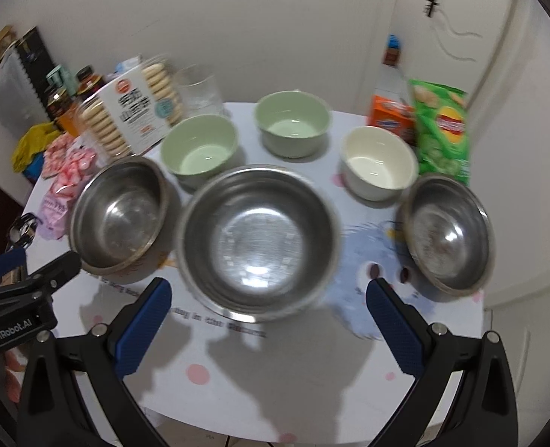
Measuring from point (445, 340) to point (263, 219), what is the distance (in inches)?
10.44

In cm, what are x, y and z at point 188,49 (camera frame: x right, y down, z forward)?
(-37.3, -75.7, 74.5)

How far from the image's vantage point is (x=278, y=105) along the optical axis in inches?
13.67

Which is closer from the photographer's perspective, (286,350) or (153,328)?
(153,328)

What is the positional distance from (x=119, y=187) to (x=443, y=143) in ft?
1.70

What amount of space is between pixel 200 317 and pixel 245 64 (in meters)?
0.99

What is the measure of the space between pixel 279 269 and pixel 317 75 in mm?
911

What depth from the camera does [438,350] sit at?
0.177ft

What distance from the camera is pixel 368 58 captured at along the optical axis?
0.71 meters

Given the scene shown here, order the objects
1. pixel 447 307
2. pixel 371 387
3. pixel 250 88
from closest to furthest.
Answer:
pixel 371 387
pixel 447 307
pixel 250 88

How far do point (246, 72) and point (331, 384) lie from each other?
1.09 metres

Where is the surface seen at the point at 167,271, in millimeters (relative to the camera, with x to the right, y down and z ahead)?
(-141, 65, 276)

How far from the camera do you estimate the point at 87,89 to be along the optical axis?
27.8 centimetres

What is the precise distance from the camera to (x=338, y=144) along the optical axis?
36.4 centimetres

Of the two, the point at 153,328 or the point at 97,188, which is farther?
the point at 97,188

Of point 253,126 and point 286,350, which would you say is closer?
point 286,350

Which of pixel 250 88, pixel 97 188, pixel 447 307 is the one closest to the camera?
pixel 447 307

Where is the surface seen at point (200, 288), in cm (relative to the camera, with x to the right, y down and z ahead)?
(-7.5, 6.7, 22.1)

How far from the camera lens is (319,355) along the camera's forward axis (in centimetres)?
23.6

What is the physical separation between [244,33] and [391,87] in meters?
1.58

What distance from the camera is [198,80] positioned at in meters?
0.32

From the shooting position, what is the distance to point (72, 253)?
0.12m

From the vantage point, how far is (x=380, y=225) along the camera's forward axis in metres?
0.30
